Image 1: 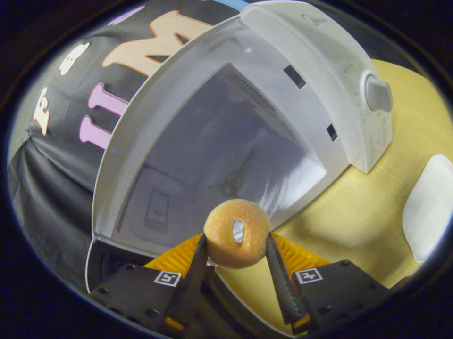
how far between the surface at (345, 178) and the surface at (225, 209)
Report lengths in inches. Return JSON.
{"value_in": 7.5}

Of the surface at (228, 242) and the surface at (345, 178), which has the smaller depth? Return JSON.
{"value": "surface at (228, 242)"}

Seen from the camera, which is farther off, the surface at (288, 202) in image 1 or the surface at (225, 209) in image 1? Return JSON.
{"value": "surface at (288, 202) in image 1"}

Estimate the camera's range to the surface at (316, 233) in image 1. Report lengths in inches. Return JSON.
{"value_in": 6.8}

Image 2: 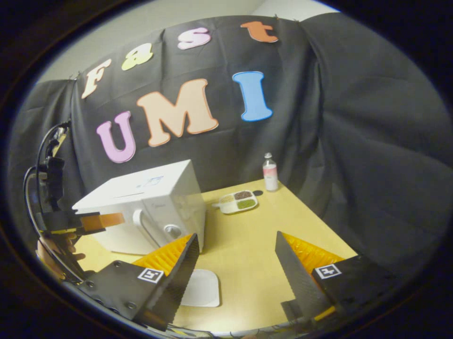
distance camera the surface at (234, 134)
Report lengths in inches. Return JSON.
{"value_in": 27.6}

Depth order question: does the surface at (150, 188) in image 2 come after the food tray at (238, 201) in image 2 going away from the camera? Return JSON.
{"value": false}

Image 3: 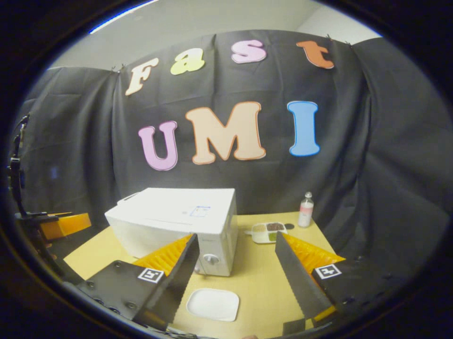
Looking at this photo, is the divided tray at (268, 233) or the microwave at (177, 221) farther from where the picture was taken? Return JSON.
{"value": "divided tray"}

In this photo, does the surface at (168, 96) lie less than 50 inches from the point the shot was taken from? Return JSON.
{"value": true}

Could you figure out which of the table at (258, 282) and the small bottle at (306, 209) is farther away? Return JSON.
{"value": "small bottle"}

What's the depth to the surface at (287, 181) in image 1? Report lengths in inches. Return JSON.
{"value_in": 8.3}

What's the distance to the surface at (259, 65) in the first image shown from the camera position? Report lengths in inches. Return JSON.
{"value_in": 3.4}

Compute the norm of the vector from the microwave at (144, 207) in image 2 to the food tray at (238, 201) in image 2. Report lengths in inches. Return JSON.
{"value_in": 16.0}

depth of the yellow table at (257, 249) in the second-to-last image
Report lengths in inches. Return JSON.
{"value_in": 14.2}

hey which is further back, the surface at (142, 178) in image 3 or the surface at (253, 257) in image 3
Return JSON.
{"value": "surface at (142, 178) in image 3"}

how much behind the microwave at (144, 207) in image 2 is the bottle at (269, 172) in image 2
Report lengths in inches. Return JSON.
{"value_in": 11.9}

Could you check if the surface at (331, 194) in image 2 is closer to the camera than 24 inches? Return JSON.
{"value": false}

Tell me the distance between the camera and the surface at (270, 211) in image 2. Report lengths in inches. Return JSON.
{"value_in": 20.5}

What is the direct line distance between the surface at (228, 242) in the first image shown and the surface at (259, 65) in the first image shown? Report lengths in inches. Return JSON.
{"value_in": 6.4}

